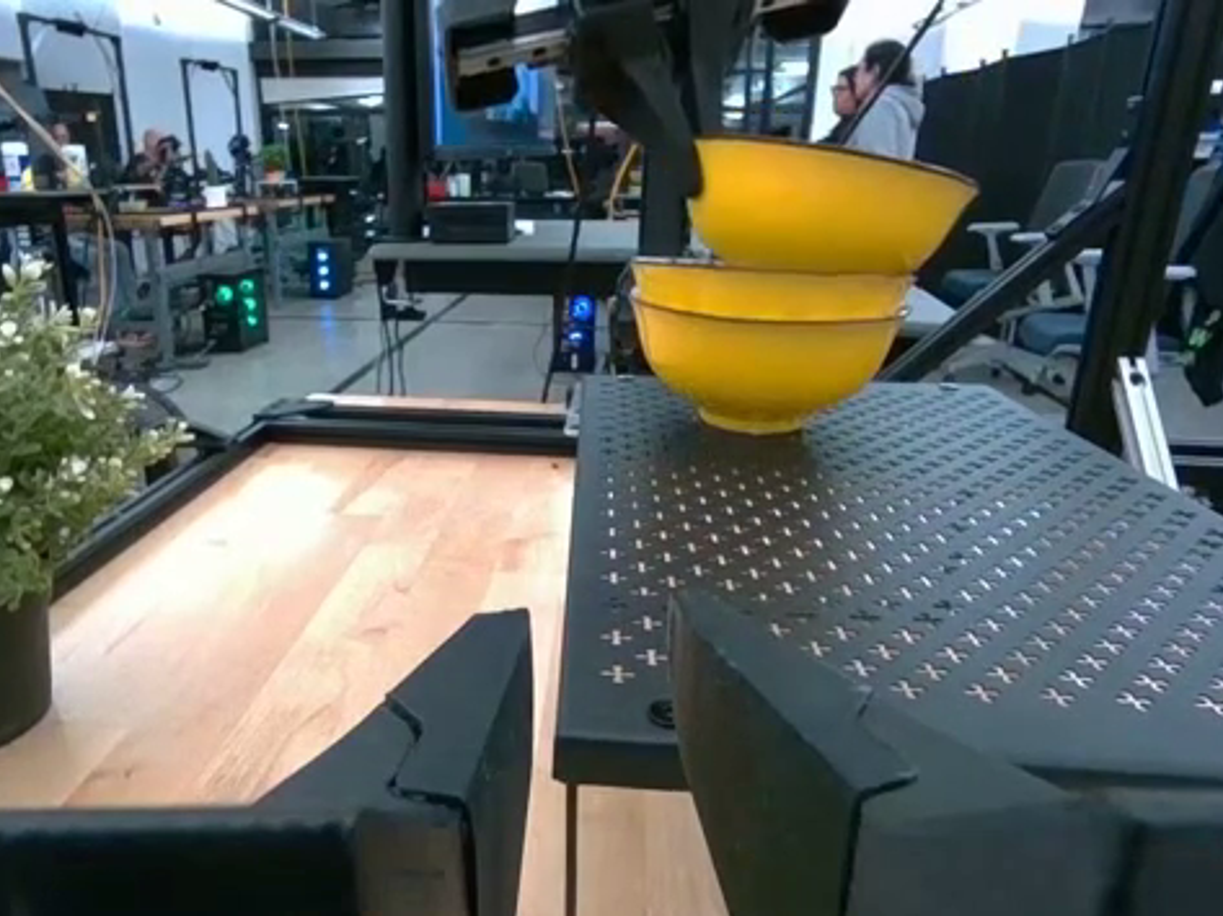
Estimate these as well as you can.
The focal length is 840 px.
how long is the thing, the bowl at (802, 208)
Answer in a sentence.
At full length, the bowl at (802, 208) measures close to 102 mm.
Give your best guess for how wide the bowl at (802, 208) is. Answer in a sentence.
The width across the bowl at (802, 208) works out to 47 mm.
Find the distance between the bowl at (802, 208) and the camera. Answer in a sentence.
Judging by eye, the bowl at (802, 208) is 323 mm from the camera.
